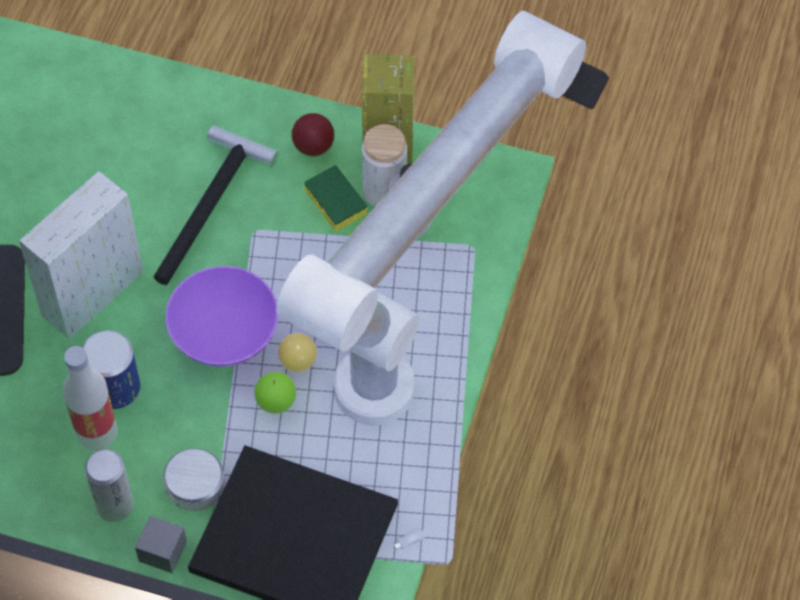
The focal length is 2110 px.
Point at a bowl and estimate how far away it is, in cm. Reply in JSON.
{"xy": [222, 316], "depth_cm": 310.8}
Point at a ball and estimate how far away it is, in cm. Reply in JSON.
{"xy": [297, 352], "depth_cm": 302.3}
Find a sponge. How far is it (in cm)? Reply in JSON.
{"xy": [335, 198], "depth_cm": 318.9}
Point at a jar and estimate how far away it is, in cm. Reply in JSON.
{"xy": [381, 160], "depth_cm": 309.2}
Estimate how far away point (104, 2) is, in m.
4.477
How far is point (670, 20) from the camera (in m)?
4.458
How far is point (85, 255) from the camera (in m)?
2.976
